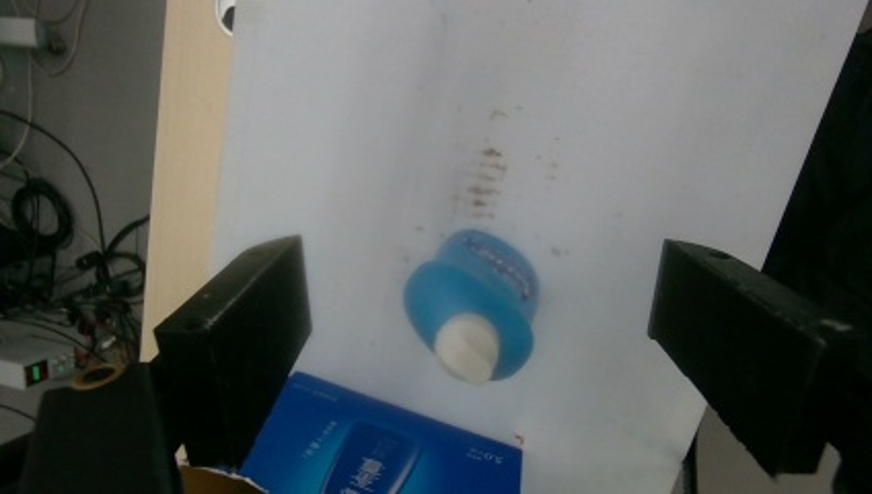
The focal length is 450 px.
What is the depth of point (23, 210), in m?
1.28
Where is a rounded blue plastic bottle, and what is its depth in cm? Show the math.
Pixel: (469, 295)
Opposite edges: (432, 260), (527, 354)
Size in pixels = √((527 - 432)² + (354 - 260)²) = 134 px
Physical size ≈ 7.8 cm
Distance = focal length · physical size / size in pixels = 450 · 7.8 / 134 = 26.2 cm
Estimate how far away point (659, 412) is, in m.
0.40
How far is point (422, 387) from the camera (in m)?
0.44
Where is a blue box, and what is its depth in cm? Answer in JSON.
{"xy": [340, 445], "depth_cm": 37.5}
